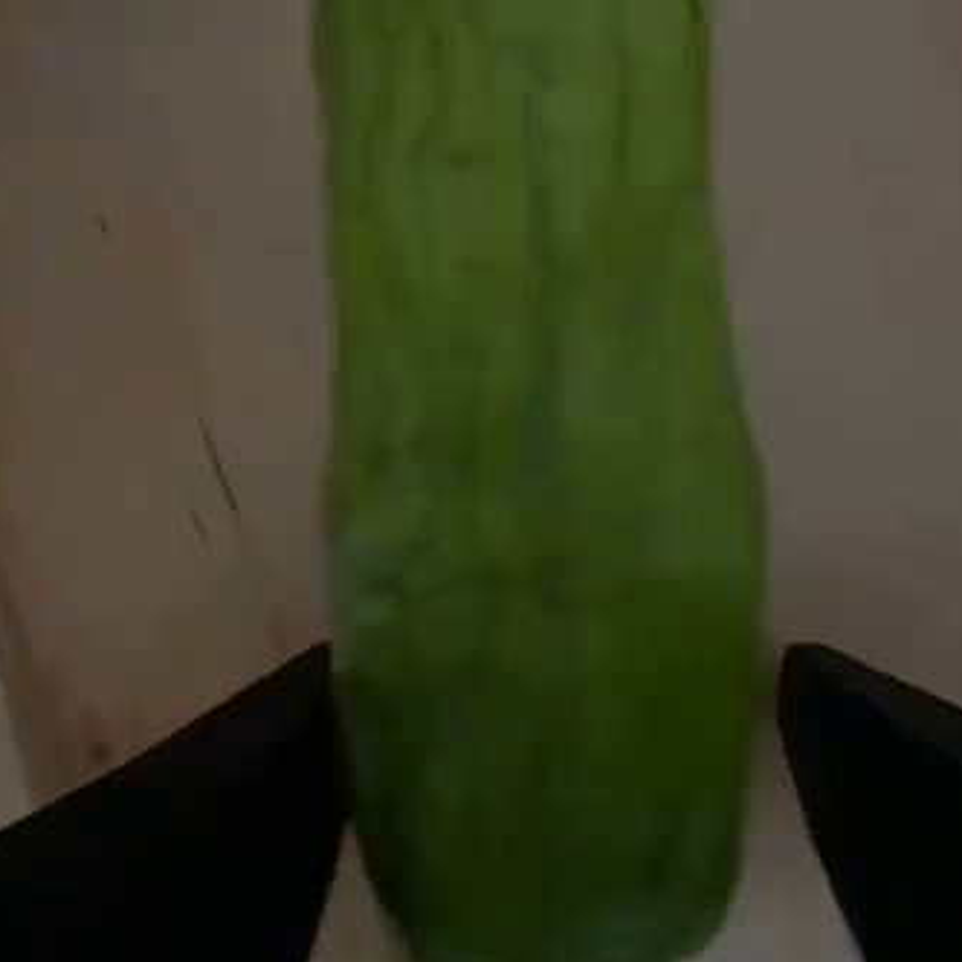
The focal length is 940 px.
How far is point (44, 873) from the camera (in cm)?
5.6
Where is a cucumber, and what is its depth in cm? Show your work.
Position in the image: (543, 508)
Opposite edges: (325, 523), (763, 514)
Apparent size = sqrt((763 - 325)**2 + (523 - 514)**2) = 438 px
True size ~ 4.8 cm
Depth = focal length * true size / apparent size = 940 * 4.8 / 438 = 10.3 cm
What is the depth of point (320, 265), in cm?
11.0
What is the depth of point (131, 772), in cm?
7.1
